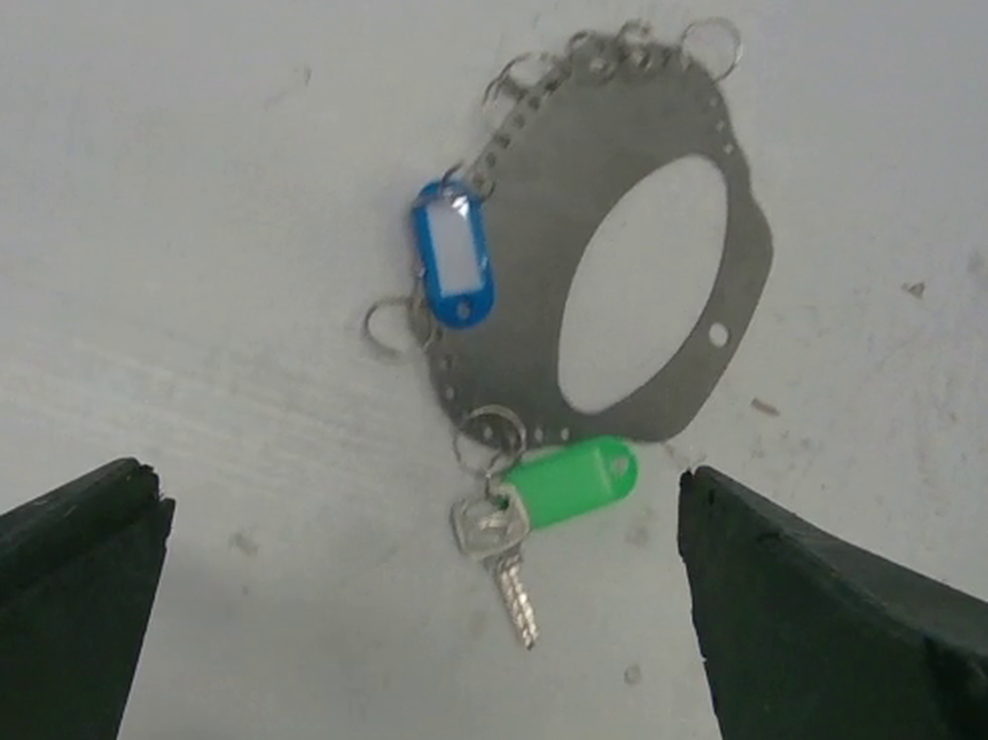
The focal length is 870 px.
**If the photo is cropped starting at the upper edge, would the blue-tagged key at pixel <447, 224> be removed before the green key at pixel <578, 479>?**
yes

**If the gripper moved a little to the left in this view, would it get closer to the green key at pixel <578, 479>?**
no

**If pixels are streamed from the bottom row upward, does the green key at pixel <578, 479> arrive after the blue-tagged key at pixel <447, 224>?**
no

